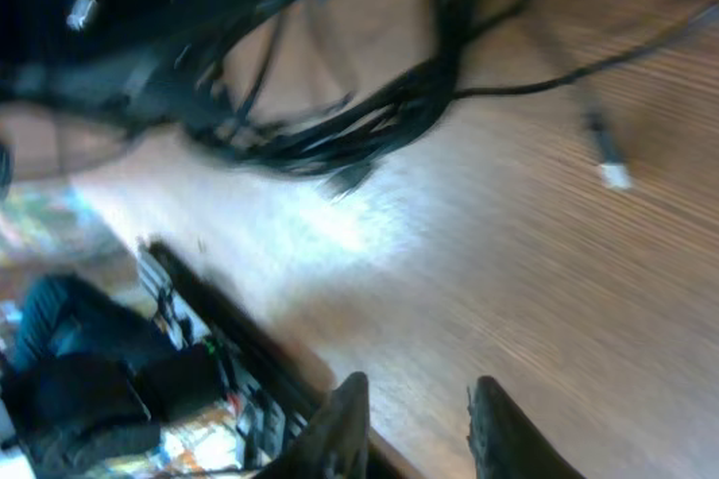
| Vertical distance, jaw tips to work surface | 13 cm |
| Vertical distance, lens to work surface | 19 cm |
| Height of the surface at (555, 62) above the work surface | 0 cm |
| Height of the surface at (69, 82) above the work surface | 15 cm |
